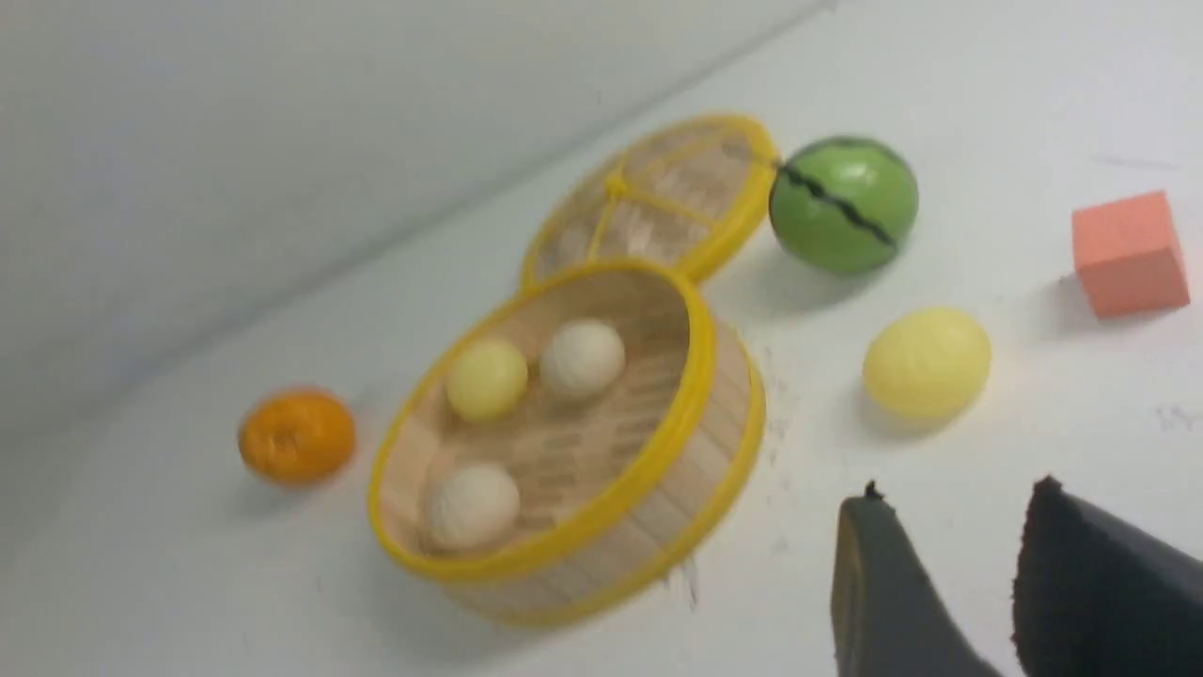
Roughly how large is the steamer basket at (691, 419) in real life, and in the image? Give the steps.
Actual size ≈ 18.3 cm
Edges: (427, 578), (716, 321)
Apparent size = √((716 - 427)² + (578 - 321)²) = 387 px
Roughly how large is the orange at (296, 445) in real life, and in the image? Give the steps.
Actual size ≈ 6.9 cm
Edges: (296, 388), (296, 484)
Apparent size = 484 - 388 = 96 px
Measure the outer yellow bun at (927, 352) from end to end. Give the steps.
Actual size ≈ 4.6 cm
Edges: (927, 308), (927, 419)
Apparent size = 419 - 308 = 111 px
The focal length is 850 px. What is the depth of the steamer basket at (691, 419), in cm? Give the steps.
Depth = focal length × actual size / apparent size = 850 × 18.3 / 387 = 40.2 cm
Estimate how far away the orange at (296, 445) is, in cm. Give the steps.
Depth = focal length × actual size / apparent size = 850 × 6.9 / 96 = 61.1 cm
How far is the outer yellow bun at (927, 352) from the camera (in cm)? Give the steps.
Depth = focal length × actual size / apparent size = 850 × 4.6 / 111 = 35.2 cm
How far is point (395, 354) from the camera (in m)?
0.731
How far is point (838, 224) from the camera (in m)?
0.406
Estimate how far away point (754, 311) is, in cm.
48.7
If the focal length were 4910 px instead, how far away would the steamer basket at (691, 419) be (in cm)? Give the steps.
Depth = focal length × actual size / apparent size = 4910 × 18.3 / 387 = 232.2 cm
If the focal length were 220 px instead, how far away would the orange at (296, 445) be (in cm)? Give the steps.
Depth = focal length × actual size / apparent size = 220 × 6.9 / 96 = 15.8 cm
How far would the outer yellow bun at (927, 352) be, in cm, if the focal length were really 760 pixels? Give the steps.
Depth = focal length × actual size / apparent size = 760 × 4.6 / 111 = 31.5 cm
